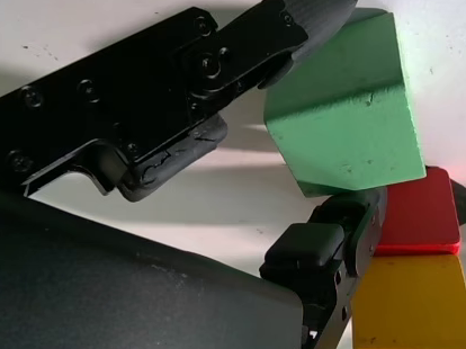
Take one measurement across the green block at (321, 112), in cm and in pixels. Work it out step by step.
Actual size ≈ 4.8 cm
Endpoints: (265, 124), (406, 95)
Apparent size = √((406 − 265)² + (124 − 95)²) = 144 px
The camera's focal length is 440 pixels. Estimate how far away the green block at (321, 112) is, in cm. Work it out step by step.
Depth = focal length × actual size / apparent size = 440 × 4.8 / 144 = 14.7 cm
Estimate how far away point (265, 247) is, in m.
0.297
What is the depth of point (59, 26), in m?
0.189
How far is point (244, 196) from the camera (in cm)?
25.9
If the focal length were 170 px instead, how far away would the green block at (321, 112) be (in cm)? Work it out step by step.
Depth = focal length × actual size / apparent size = 170 × 4.8 / 144 = 5.7 cm
